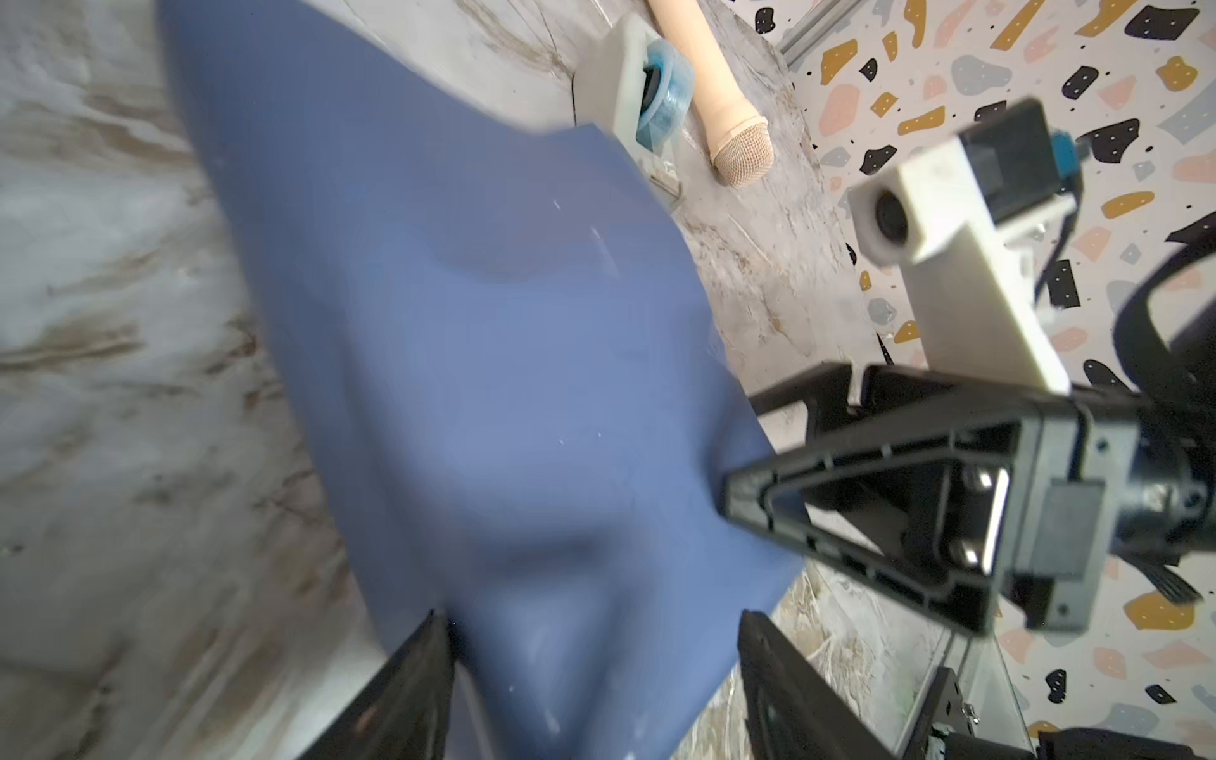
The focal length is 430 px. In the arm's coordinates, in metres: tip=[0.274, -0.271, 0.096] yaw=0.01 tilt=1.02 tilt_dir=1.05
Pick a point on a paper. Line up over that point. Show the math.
Paper: pixel (474, 368)
Going straight down, the gripper lands at: (575, 644)
Error right in the picture ~ -0.028 m
Error up in the picture ~ 0.059 m
Picture right, in the arm's axes = (cos(yaw), sin(yaw)) = (cos(0.01), sin(0.01)) = (1.000, 0.010)
Picture up, in the arm's axes = (-sin(yaw), cos(yaw)) = (-0.010, 1.000)
Move = error right * picture right + error up * picture up = -0.028 * (1.000, 0.010) + 0.059 * (-0.010, 1.000) = (-0.029, 0.059) m
Goal = tip + move = (0.274, -0.271) + (-0.029, 0.059) = (0.245, -0.212) m
Distance to move = sqrt((-0.029)**2 + 0.059**2) = 0.066 m
Lined up before the move (within 0.02 m)? 0.066 >= 0.02, so no
